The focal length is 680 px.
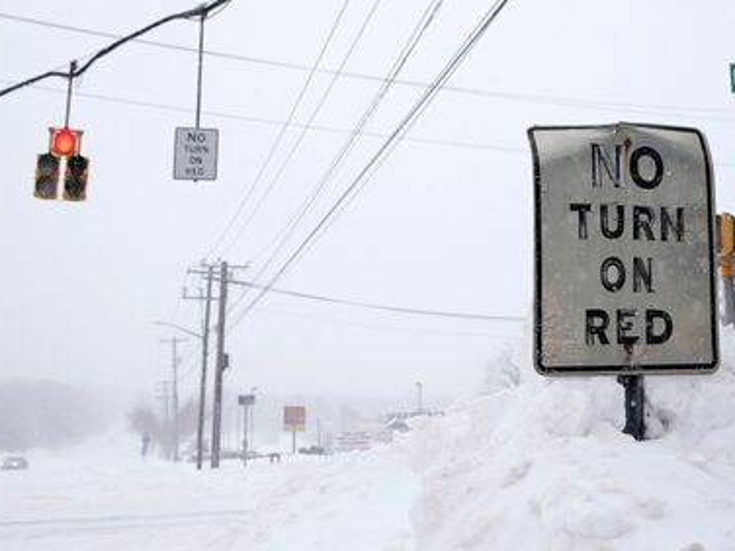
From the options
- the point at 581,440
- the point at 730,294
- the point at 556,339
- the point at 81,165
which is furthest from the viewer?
the point at 81,165

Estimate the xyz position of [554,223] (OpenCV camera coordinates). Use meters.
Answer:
(0.72, -0.20, 2.59)

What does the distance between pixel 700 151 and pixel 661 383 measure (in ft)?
6.23

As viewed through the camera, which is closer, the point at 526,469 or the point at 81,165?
the point at 526,469

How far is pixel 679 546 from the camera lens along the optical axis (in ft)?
8.54

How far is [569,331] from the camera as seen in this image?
8.37 feet

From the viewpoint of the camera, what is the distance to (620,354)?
8.42 feet

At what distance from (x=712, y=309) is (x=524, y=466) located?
4.93ft

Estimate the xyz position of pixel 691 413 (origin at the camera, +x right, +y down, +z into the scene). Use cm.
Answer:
(192, 81, 389)

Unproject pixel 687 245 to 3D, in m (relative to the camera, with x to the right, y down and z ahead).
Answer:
(1.28, -0.12, 2.66)

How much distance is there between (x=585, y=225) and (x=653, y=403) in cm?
193

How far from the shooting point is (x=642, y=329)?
2598mm

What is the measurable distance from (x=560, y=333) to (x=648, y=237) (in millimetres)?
539

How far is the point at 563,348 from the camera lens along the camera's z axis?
2537 millimetres

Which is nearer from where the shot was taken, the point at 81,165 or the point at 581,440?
the point at 581,440

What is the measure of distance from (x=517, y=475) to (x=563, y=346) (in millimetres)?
1441

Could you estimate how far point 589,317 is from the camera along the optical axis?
257 centimetres

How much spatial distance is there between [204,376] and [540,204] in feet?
102

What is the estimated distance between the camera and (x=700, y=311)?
2637 mm

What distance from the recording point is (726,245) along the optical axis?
6.78 m

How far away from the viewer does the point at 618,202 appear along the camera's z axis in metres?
2.64

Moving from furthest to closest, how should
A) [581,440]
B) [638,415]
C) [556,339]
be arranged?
[581,440] > [638,415] > [556,339]

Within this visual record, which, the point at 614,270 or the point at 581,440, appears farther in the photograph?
the point at 581,440
